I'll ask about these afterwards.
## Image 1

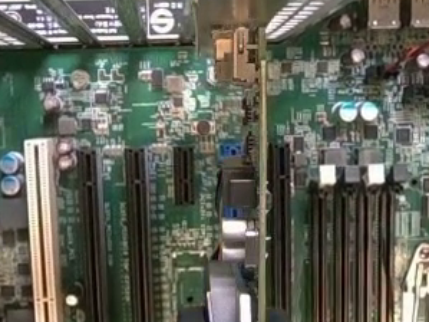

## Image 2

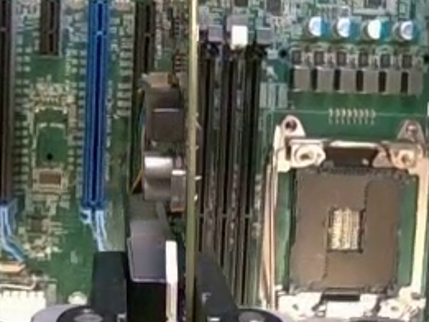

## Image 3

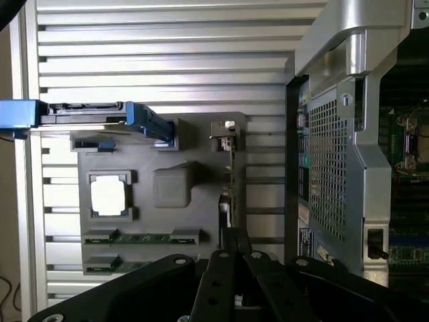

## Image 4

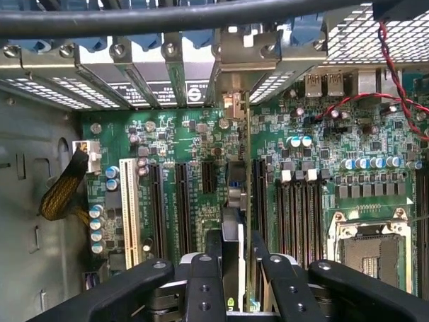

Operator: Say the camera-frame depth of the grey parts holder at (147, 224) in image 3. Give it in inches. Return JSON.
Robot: {"estimate_in": 13.5}
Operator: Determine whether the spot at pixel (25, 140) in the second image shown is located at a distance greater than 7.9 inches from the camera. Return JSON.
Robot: {"estimate": true}
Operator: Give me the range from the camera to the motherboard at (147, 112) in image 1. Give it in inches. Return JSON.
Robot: {"estimate_in": 9.7}
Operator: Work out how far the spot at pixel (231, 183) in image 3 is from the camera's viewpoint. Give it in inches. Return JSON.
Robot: {"estimate_in": 10.1}
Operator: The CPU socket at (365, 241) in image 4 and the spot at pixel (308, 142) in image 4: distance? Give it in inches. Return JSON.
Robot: {"estimate_in": 3.9}
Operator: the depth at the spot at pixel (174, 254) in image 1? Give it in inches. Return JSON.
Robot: {"estimate_in": 9.8}
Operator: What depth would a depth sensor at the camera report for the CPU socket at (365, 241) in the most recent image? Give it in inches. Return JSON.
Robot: {"estimate_in": 9.2}
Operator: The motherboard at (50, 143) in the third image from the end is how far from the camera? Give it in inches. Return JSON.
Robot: {"estimate_in": 11.0}
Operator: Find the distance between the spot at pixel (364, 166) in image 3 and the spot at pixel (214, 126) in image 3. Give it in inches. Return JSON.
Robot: {"estimate_in": 4.3}
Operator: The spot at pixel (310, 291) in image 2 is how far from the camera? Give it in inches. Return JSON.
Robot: {"estimate_in": 12.3}
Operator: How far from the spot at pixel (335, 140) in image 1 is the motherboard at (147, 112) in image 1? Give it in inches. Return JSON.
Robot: {"estimate_in": 3.3}
